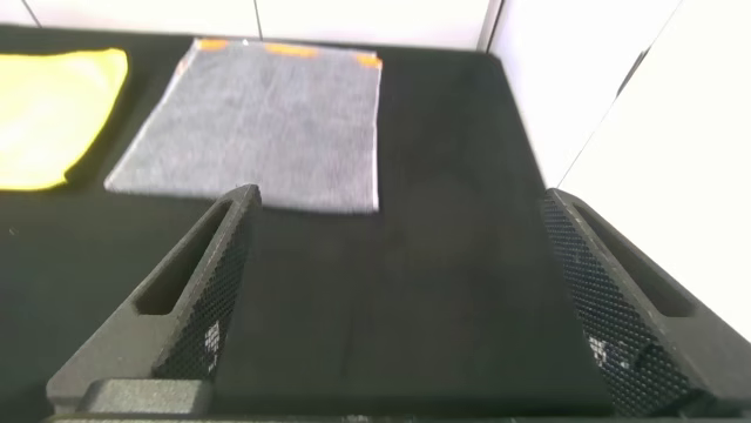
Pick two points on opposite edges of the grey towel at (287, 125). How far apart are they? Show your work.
Actual size ≈ 31.7 cm
Edges: (153, 113), (374, 134)
Size in the image = sqrt((374 - 153)^2 + (134 - 113)^2) = 222 px
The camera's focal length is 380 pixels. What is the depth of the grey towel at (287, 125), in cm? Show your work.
Depth = focal length * actual size / size in the image = 380 * 31.7 / 222 = 54.3 cm
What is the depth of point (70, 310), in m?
0.366
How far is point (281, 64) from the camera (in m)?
0.623
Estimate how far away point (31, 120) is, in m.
0.519
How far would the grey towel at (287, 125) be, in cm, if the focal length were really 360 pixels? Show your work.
Depth = focal length * actual size / size in the image = 360 * 31.7 / 222 = 51.4 cm
